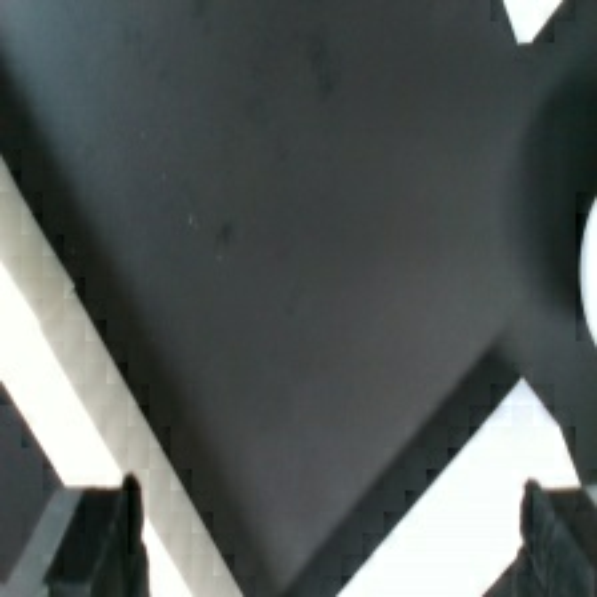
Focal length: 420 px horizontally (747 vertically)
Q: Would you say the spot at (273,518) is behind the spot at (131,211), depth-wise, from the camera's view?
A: Yes.
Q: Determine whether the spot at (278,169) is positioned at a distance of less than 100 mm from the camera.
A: No.
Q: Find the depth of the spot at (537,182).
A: Close to 193 mm.
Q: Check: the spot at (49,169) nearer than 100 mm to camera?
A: No.
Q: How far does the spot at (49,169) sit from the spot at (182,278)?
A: About 61 mm, straight-line.
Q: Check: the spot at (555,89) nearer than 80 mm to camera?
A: No.
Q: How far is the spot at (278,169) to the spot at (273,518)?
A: My estimate is 100 mm.
